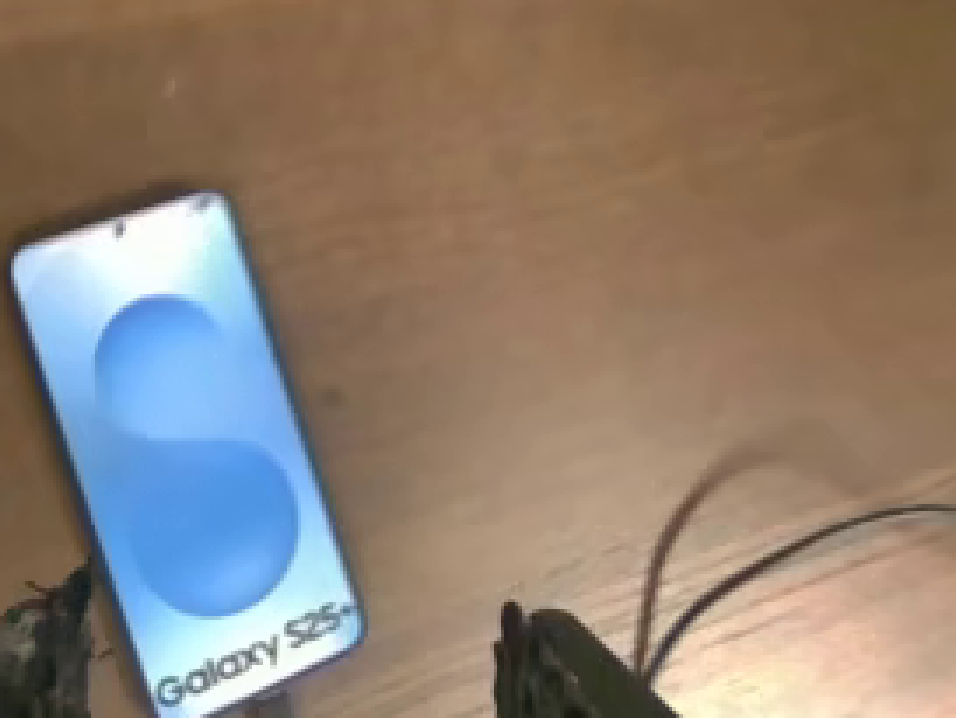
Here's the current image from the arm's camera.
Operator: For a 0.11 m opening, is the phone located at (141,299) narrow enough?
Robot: Yes.
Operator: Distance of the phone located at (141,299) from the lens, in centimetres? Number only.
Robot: 35.6
